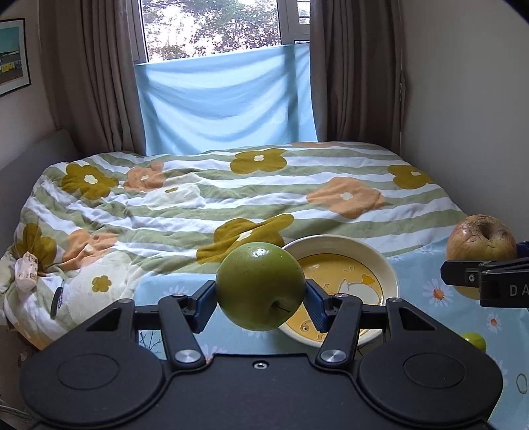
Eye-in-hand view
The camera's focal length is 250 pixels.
the green apple at (260, 281) or the cream bowl at (326, 257) in front - The green apple.
the green apple at (260, 281) - width - 4.9 centimeters.
